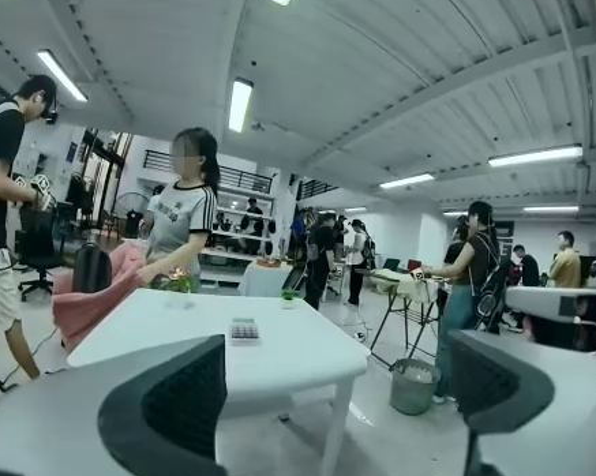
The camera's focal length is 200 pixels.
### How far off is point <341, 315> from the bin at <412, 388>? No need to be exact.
Estimated: 2.1 m.

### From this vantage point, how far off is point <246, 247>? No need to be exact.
Estimated at 4.5 m.

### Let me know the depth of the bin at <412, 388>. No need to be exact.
It's 1.1 m away.

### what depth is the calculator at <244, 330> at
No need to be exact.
Close to 0.6 m.

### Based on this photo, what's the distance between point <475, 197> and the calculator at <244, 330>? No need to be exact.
About 5.8 m, straight-line.

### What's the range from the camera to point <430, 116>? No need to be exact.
The camera is 2.0 m from point <430, 116>.

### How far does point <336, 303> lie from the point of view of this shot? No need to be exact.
Roughly 3.8 m.

